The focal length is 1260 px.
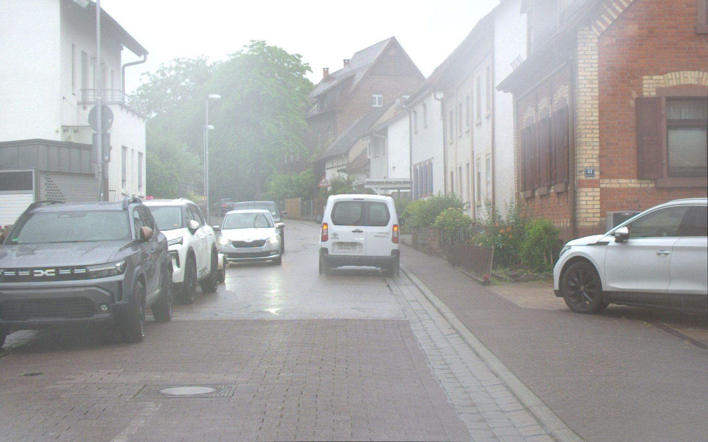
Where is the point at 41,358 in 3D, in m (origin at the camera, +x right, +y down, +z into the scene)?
(-3.30, 1.50, 13.45)

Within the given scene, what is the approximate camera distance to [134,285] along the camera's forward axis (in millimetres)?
13601

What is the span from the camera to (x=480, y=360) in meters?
12.6

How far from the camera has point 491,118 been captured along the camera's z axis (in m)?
41.7

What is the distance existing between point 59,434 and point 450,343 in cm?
665

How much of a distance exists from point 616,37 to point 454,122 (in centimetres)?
3611

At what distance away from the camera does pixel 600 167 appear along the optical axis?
23684mm

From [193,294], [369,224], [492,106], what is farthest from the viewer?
[492,106]

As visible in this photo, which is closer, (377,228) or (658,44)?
(658,44)

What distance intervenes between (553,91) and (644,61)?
4.79 m

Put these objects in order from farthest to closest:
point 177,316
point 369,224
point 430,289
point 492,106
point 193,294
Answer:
1. point 492,106
2. point 369,224
3. point 430,289
4. point 193,294
5. point 177,316

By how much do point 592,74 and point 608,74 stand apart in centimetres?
33

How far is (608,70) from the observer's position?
2372cm

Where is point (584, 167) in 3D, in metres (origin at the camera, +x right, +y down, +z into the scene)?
(4.42, -0.94, 24.04)

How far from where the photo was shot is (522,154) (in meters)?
36.5

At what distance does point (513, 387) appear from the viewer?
35.8ft

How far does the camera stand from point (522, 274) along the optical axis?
1013 inches

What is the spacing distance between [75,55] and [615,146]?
1869 cm

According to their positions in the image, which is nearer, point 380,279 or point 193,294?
point 193,294

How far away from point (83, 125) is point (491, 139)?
12843 mm

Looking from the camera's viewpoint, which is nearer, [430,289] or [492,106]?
[430,289]

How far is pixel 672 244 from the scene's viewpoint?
51.9 feet

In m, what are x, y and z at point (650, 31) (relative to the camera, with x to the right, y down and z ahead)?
(5.62, -3.46, 23.78)
